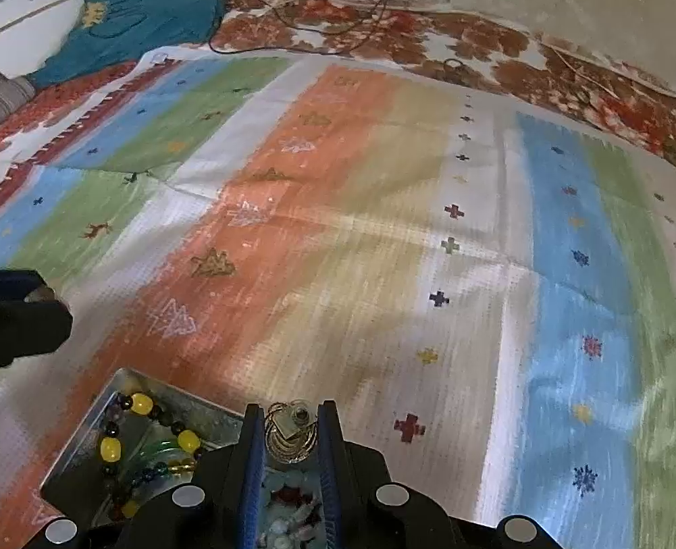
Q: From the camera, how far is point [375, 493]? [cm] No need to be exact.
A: Somewhere near 8 centimeters.
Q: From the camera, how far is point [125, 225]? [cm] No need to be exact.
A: Somewhere near 37 centimeters.
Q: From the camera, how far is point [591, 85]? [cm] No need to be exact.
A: Somewhere near 67 centimeters.
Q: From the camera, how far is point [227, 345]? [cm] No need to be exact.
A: Somewhere near 29 centimeters.
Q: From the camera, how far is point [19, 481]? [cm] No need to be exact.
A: Somewhere near 19 centimeters.
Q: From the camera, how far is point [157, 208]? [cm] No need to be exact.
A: Somewhere near 39 centimeters.
